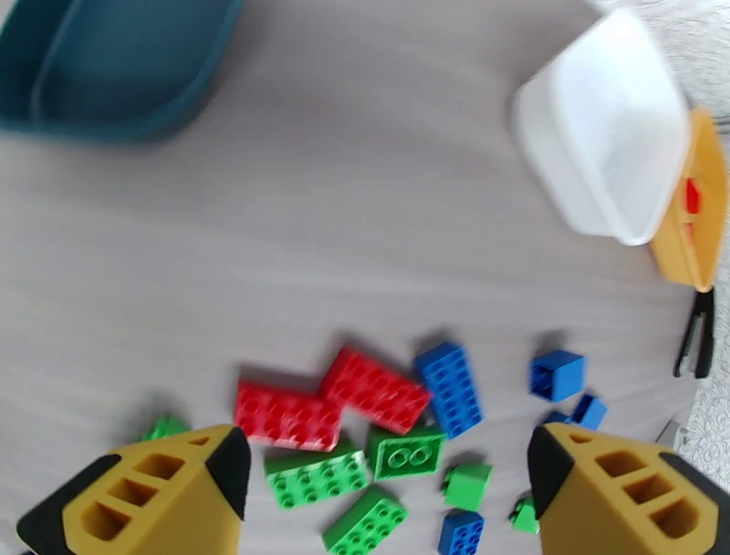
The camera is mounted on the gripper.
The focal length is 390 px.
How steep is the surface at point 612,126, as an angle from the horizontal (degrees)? 2°.
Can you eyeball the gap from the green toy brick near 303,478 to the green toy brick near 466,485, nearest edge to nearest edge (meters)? 0.07 m.
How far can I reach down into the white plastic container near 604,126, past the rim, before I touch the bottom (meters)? 0.06 m.
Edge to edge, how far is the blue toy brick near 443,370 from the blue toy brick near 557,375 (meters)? 0.06 m.
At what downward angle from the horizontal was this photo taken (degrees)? 70°.
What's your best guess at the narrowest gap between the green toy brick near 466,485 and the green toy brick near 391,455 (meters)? 0.03 m.
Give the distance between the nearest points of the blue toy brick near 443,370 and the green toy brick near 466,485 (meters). 0.04 m.
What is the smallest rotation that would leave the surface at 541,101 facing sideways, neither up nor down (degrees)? 11°.
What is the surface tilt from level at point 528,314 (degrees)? 0°.
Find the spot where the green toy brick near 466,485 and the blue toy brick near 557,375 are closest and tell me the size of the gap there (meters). 0.07 m.
